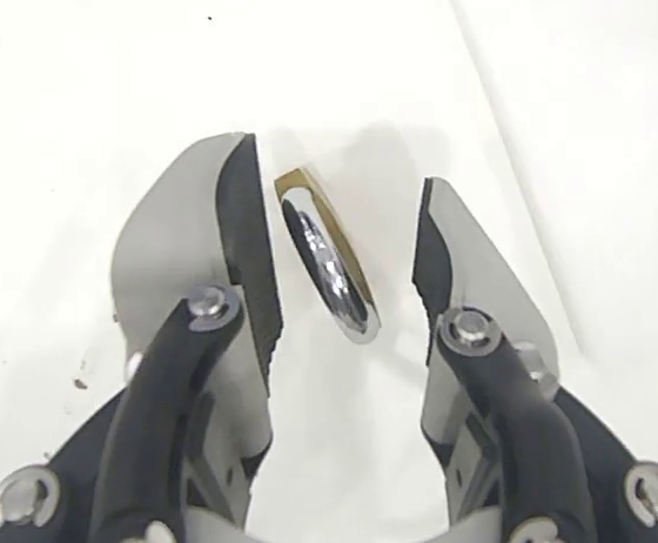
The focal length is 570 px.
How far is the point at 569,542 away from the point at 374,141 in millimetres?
119

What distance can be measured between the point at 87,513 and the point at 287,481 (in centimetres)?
11.3

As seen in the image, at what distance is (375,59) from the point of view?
157 millimetres

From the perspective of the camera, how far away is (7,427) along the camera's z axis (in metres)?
0.180

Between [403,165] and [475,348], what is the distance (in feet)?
0.284

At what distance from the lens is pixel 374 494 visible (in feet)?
0.610

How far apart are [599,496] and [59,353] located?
0.153 meters

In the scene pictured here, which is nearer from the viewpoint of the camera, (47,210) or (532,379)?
(532,379)

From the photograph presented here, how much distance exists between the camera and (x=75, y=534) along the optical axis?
0.249 feet

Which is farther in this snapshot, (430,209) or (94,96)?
(94,96)

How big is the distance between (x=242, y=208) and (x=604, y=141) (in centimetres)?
11.7

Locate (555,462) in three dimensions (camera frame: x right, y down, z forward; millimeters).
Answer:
(29, 24, 73)

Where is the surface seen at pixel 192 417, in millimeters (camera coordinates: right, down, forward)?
(-19, 20, 80)

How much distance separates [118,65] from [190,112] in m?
0.025

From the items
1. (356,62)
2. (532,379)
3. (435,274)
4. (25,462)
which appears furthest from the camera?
(25,462)

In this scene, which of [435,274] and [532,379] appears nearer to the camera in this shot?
[532,379]

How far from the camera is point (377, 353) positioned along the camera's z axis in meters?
0.176

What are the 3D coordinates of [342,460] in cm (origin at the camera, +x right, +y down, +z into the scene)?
(0.4, 5.8, 18.3)

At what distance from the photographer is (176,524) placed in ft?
0.227

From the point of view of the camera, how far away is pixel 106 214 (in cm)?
16.6

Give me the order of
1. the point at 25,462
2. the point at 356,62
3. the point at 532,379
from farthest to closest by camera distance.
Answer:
the point at 25,462, the point at 356,62, the point at 532,379

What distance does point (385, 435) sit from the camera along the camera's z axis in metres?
0.182

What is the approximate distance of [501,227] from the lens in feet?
0.549
